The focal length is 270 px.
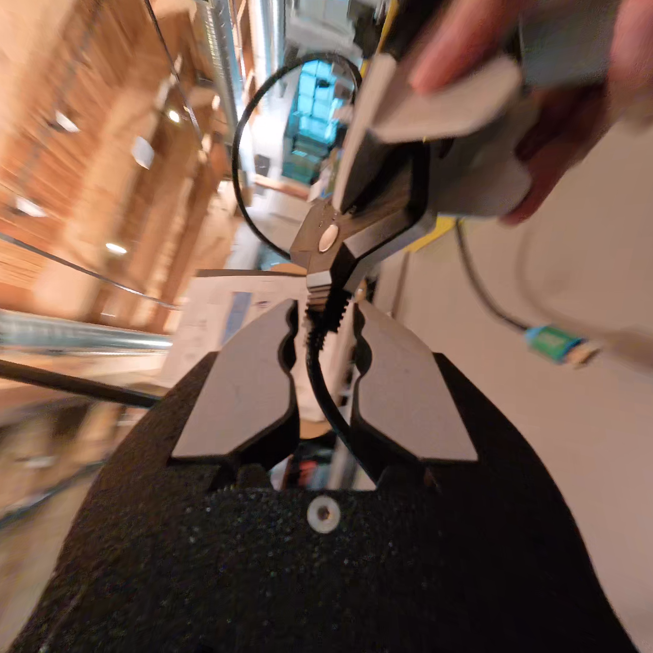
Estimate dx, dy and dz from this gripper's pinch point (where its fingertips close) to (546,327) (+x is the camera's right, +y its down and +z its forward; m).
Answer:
(0.153, 0.011, 0.048)

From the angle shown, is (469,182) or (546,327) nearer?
(469,182)

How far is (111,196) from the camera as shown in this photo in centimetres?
301.9

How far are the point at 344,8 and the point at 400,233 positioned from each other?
22.919ft

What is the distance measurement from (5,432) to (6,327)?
171.9 cm

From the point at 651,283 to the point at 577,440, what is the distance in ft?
0.362

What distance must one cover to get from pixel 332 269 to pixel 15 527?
565.1cm

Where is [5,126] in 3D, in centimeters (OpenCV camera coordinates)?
(-240.3, -149.8, 205.3)

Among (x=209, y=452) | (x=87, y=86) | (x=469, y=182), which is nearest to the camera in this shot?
(x=209, y=452)

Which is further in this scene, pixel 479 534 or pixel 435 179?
pixel 435 179

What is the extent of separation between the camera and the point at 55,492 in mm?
3550

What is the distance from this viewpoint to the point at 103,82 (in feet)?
9.382

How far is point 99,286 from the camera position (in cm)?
360.6

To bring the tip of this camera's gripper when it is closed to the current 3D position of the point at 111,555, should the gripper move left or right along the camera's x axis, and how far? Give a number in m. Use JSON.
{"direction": "left", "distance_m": 0.036}

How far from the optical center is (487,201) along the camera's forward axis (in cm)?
12.2

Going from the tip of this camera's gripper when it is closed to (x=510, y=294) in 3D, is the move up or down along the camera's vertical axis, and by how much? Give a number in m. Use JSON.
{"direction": "up", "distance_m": 0.022}

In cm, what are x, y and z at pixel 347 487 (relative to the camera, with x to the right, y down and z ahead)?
(4.2, 33.3, 56.6)

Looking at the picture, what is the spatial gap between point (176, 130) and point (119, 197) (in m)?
2.073

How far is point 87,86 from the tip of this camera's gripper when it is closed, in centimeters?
421.5

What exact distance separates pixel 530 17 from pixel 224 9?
4.811 m

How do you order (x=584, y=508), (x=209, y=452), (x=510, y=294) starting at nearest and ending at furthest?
(x=209, y=452) < (x=584, y=508) < (x=510, y=294)

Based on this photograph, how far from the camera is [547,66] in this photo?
10.1cm

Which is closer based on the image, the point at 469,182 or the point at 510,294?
the point at 469,182

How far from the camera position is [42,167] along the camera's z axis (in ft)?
8.103

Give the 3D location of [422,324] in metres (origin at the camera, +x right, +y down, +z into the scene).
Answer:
(0.157, -0.004, 0.448)

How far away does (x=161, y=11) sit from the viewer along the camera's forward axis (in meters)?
3.219

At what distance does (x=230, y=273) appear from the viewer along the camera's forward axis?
0.672 metres
